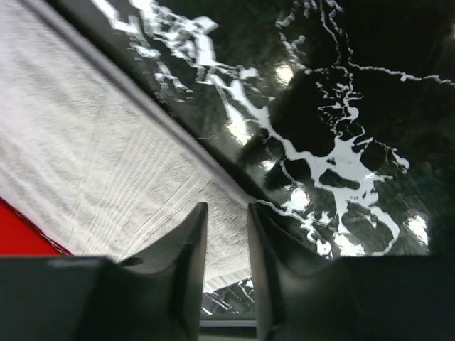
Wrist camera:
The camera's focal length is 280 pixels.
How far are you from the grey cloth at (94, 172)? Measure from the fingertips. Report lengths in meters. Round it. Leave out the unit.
0.14

